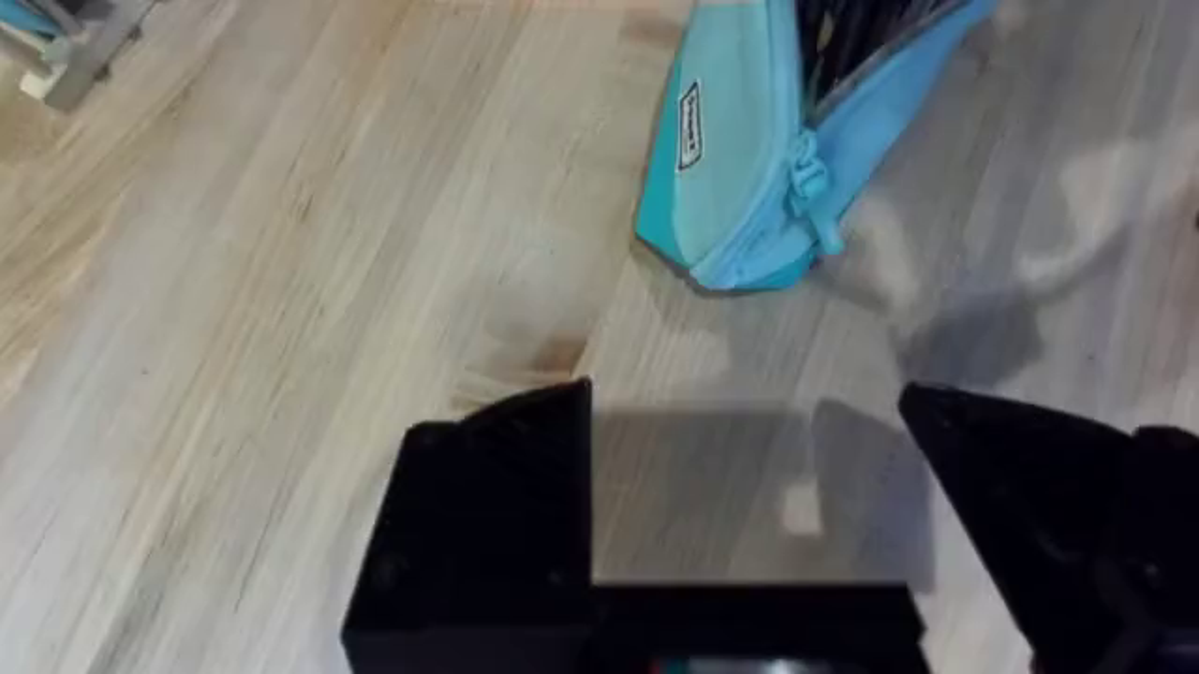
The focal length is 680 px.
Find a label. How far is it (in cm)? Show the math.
Pixel: (688, 103)
Edges: (690, 87), (690, 165)
Size in the image = 165 - 87 = 78 px
True size ≈ 3.3 cm
Distance = focal length * true size / size in the image = 680 * 3.3 / 78 = 28.8 cm
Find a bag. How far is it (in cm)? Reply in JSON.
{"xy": [780, 130], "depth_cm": 22.9}
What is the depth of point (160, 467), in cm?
29.8
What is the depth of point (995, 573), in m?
0.16
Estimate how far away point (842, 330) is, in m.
0.30
